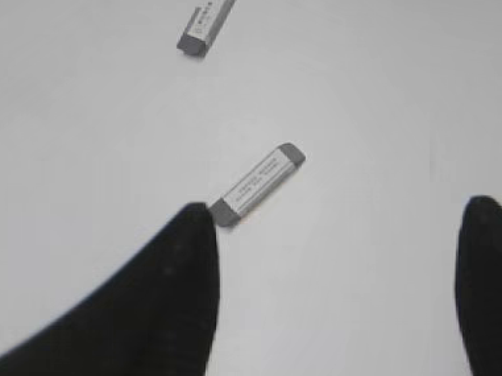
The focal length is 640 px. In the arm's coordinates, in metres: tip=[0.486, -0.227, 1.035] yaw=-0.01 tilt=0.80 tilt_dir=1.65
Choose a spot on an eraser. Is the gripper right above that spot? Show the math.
Eraser: at (206, 21)
Spot straight below the gripper: (379, 326)
Gap right in the picture ≈ -0.105 m
Gap up in the picture ≈ 0.189 m
Picture right, in the arm's axes = (cos(yaw), sin(yaw)) = (cos(-0.01), sin(-0.01)) = (1.000, -0.010)
Picture up, in the arm's axes = (-sin(yaw), cos(yaw)) = (0.010, 1.000)
Move = gap right × picture right + gap up × picture up = -0.105 × (1.000, -0.010) + 0.189 × (0.010, 1.000) = (-0.103, 0.190) m
Goal = tip + move = (0.486, -0.227) + (-0.103, 0.190) = (0.383, -0.037) m
Length of the move = √((-0.103)² + 0.190²) = 0.216 m
Lined up (within 0.02 m)? 0.216 ≥ 0.02, so no
